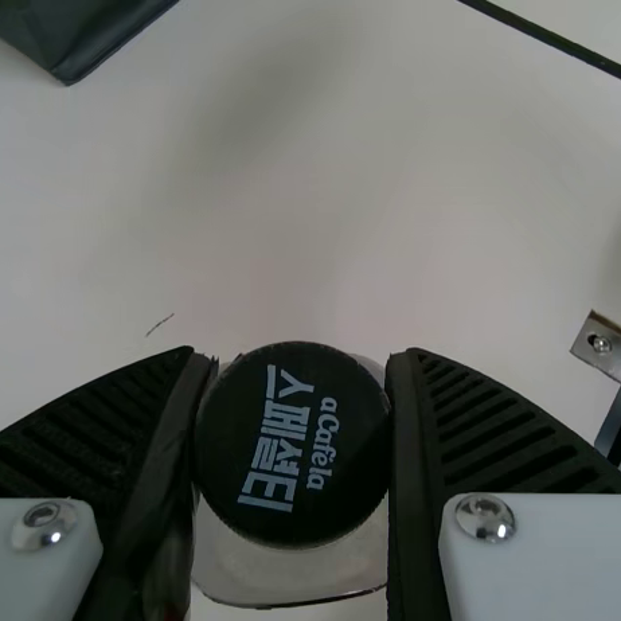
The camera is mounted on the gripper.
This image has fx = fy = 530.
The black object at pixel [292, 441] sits 0.099m from the camera.
